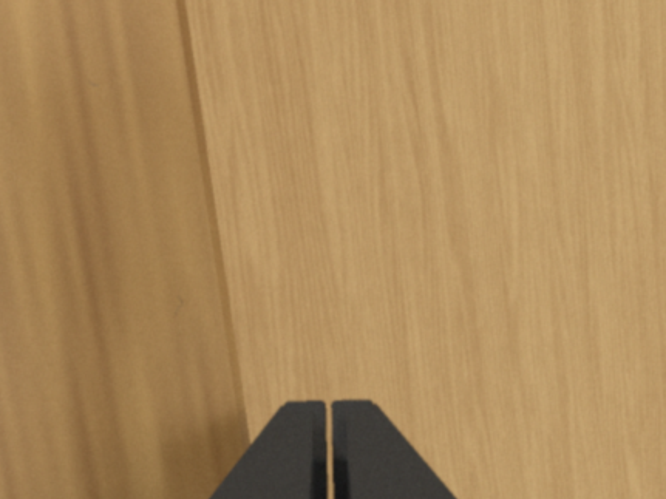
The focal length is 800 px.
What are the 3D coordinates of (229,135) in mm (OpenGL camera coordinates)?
(-107, 117, -837)

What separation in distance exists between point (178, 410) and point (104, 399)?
14 millimetres

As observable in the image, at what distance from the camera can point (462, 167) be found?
3.030 feet

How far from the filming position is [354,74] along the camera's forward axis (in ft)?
2.882

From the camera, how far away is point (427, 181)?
2.985 ft

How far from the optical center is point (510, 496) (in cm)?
96.0

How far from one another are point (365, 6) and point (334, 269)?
11.15 inches

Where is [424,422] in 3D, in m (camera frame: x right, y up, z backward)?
(0.106, -0.201, -0.919)

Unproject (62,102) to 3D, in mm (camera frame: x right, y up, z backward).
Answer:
(-46, 25, -138)

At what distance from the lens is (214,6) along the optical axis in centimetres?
82.8

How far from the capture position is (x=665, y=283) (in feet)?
3.348

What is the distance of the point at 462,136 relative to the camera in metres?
0.922

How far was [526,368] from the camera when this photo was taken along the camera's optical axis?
0.960 m

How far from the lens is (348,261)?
0.883 metres
